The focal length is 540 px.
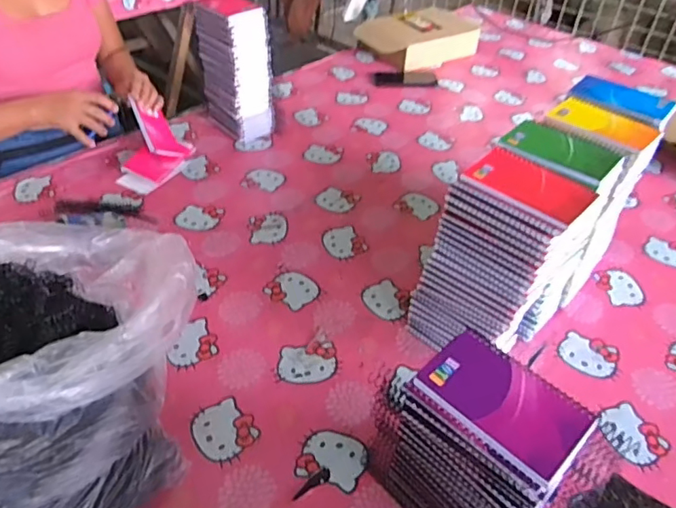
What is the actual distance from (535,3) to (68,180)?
1651mm

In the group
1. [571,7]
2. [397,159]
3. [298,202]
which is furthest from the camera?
[571,7]

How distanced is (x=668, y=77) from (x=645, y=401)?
1218mm

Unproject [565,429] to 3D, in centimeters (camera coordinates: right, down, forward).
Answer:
(18.3, 14.2, 43.9)

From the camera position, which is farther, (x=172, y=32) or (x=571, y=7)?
(x=172, y=32)

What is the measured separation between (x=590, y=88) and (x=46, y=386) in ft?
2.59

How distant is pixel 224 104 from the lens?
118.4 cm

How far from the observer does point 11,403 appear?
490mm

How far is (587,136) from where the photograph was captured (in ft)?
2.25

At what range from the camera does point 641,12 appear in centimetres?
170.8

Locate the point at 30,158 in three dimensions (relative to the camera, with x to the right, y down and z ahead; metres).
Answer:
(-0.641, -0.199, 1.132)

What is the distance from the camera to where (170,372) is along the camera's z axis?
2.466 feet

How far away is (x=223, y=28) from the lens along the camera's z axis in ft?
3.50

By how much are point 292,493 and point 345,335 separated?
24.7cm

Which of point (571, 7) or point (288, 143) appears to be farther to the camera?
point (571, 7)

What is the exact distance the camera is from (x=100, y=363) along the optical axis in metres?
0.55

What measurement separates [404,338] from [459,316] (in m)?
0.11

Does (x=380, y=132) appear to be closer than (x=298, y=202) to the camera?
No

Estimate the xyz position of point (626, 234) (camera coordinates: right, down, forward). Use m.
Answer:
(0.545, -0.037, 1.025)

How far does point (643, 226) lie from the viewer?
3.423ft

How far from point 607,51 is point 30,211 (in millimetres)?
1676

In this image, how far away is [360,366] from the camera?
767 mm

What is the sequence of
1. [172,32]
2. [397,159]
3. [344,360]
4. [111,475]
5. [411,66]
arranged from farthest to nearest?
[172,32] > [411,66] > [397,159] > [344,360] > [111,475]
